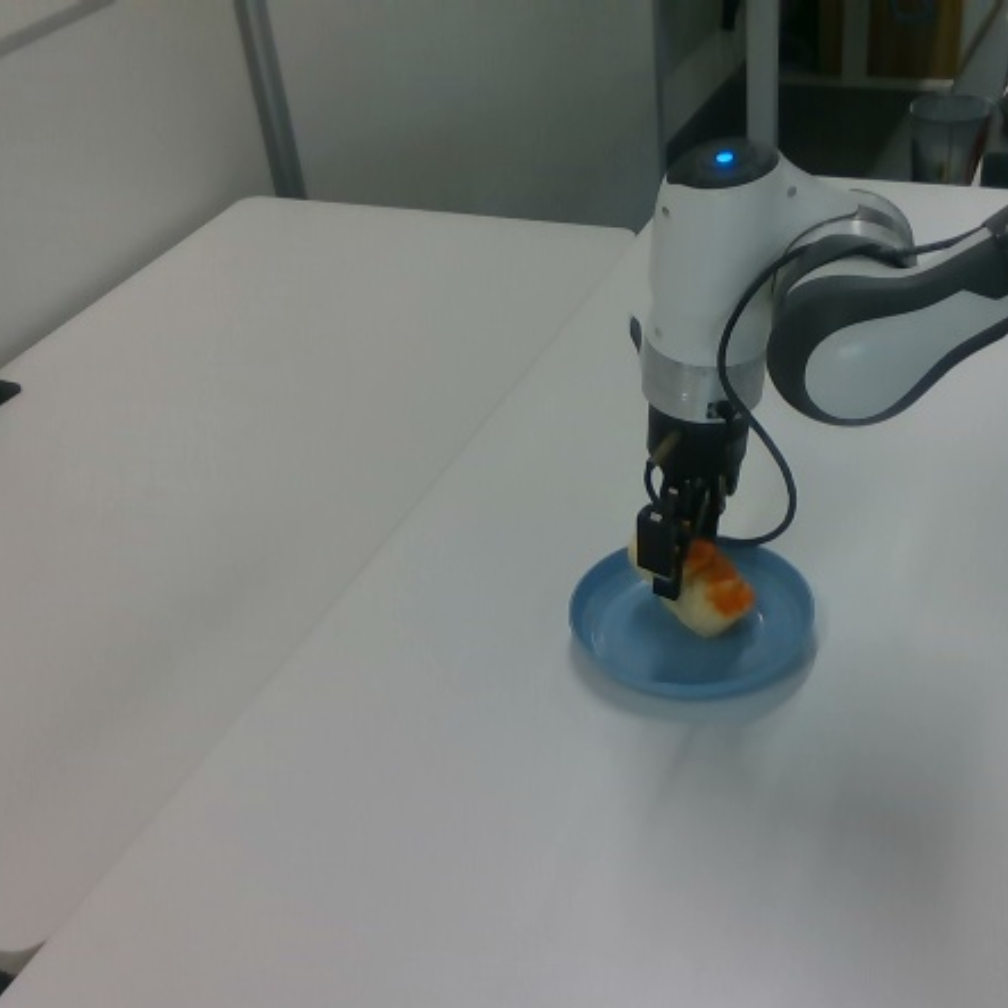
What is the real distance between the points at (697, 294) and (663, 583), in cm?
25.8
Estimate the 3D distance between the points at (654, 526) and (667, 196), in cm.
24.2
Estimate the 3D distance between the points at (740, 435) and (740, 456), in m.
0.020
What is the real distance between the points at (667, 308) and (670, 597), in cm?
25.8
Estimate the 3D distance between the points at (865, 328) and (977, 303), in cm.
6.6
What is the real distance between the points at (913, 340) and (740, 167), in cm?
15.6
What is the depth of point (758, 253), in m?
0.882
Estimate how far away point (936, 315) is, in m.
0.810
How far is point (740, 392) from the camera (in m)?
0.952
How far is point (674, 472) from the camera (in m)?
1.002
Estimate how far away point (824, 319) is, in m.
0.817
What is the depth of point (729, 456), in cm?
99.7
